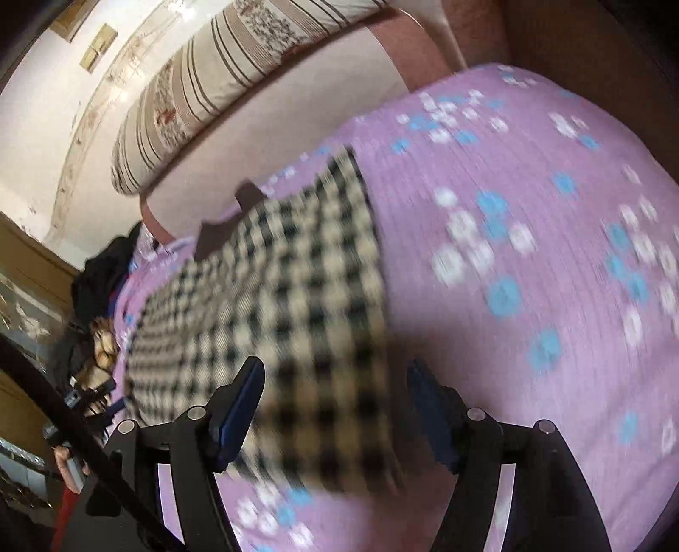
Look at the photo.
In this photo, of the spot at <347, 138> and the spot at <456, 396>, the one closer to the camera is the spot at <456, 396>.
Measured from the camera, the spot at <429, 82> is 33 cm away.
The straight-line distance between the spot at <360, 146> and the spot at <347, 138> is 5 cm.
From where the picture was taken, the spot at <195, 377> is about 23 cm away.
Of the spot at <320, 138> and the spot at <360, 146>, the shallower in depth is the spot at <360, 146>.
